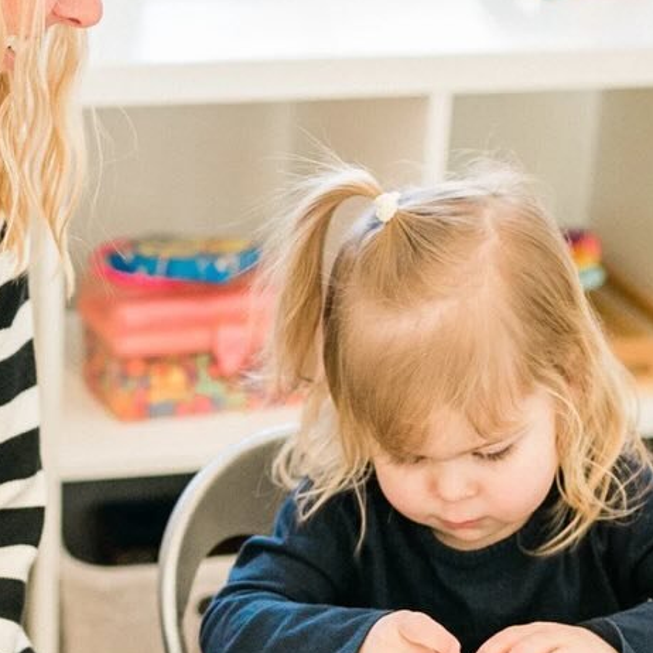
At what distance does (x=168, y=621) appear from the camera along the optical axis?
126 cm

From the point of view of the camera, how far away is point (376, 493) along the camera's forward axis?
50.0 inches

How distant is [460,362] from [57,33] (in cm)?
32

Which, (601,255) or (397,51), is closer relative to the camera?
(397,51)

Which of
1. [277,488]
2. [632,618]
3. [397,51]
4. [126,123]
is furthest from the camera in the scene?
[126,123]

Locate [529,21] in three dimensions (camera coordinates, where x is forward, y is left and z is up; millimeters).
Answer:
(1795, -192, 290)

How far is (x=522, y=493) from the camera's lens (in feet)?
3.86

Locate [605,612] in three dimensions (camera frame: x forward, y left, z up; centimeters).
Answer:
(127, -19, -20)

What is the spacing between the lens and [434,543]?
1.26 m

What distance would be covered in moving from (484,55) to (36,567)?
23.9 inches

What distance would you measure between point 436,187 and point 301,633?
12.2 inches

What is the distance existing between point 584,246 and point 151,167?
49cm

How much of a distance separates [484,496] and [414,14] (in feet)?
2.52

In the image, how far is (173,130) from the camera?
2.08 meters

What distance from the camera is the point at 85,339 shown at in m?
1.89

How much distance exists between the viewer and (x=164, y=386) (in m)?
1.77

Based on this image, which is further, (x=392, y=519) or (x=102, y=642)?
(x=102, y=642)

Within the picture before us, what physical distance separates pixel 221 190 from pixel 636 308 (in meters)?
0.49

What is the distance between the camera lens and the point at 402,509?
1194 mm

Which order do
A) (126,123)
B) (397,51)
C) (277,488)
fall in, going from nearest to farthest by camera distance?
(277,488) → (397,51) → (126,123)

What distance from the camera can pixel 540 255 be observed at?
1.18 m

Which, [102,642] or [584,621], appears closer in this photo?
[584,621]

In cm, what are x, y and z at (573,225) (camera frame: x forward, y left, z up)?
(225, -29, 12)
